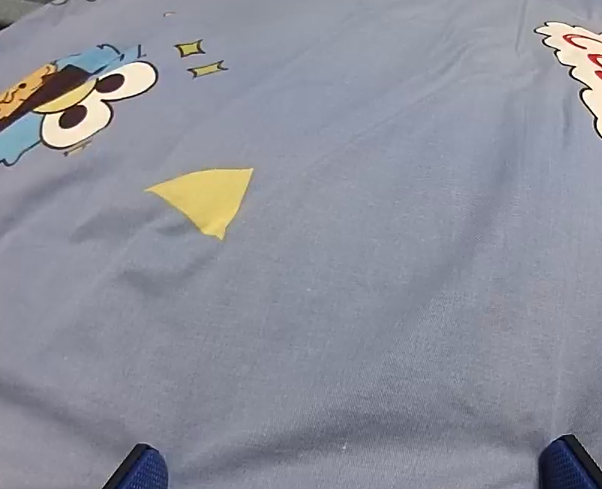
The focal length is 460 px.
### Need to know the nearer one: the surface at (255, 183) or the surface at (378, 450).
the surface at (378, 450)

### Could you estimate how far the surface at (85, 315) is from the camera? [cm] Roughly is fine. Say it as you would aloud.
eleven centimetres

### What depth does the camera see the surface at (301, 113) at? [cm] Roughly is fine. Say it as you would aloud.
sixteen centimetres

